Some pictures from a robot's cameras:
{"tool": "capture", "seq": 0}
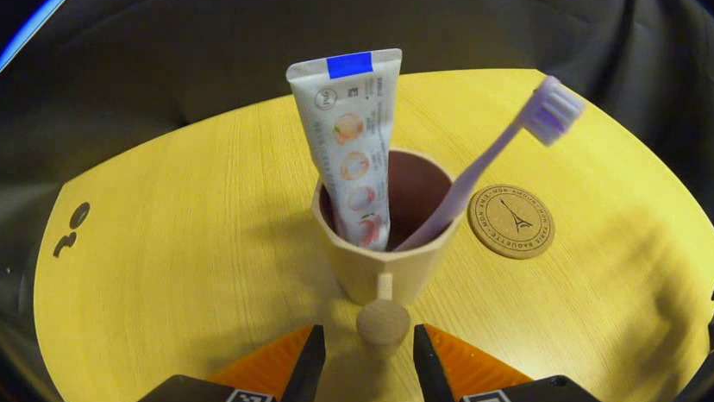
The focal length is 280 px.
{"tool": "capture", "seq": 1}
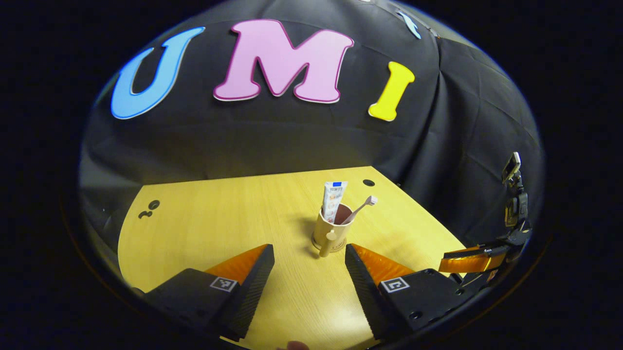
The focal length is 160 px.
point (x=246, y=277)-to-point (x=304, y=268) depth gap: 212 mm.
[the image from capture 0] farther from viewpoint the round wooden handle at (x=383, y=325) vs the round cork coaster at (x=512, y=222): The round cork coaster.
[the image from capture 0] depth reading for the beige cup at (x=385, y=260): 112 mm.
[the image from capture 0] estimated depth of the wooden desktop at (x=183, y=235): 233 mm.
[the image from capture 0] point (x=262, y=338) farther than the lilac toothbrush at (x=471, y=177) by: 72 mm.
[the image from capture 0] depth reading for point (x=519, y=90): 408 mm.
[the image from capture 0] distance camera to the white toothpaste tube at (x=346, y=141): 118 mm.
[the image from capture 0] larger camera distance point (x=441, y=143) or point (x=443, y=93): Point (x=443, y=93).
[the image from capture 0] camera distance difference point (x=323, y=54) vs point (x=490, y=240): 127 mm.
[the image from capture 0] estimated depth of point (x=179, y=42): 234 mm.
